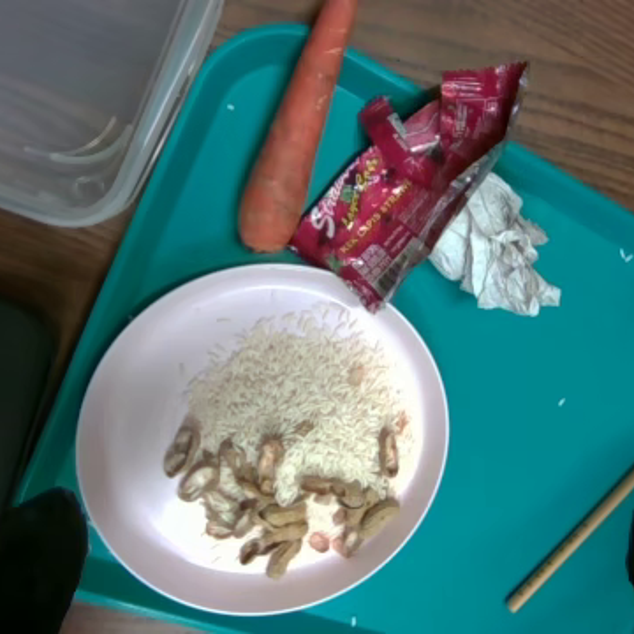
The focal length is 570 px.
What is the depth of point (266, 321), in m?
0.290
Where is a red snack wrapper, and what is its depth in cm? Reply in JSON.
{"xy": [370, 229], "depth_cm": 28.5}
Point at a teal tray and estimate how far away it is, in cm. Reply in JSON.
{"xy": [622, 353], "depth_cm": 35.5}
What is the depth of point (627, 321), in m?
0.353
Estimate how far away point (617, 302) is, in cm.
34.8
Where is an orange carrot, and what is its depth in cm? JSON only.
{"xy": [273, 199], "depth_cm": 26.1}
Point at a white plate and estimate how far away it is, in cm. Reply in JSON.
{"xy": [191, 323], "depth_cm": 28.0}
